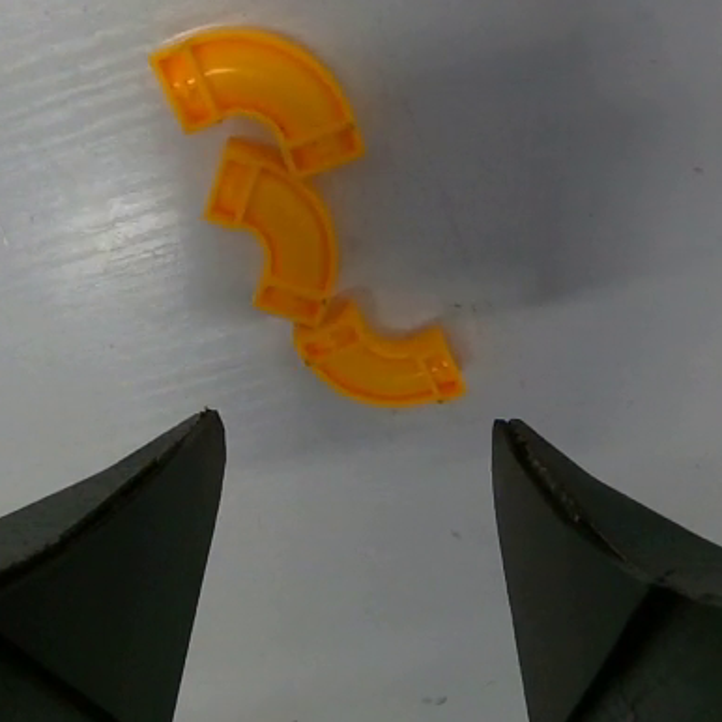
**What is the separation between the fingertips and the curved orange lego at pixel 223,73 (inches)? Number only.**
2.9

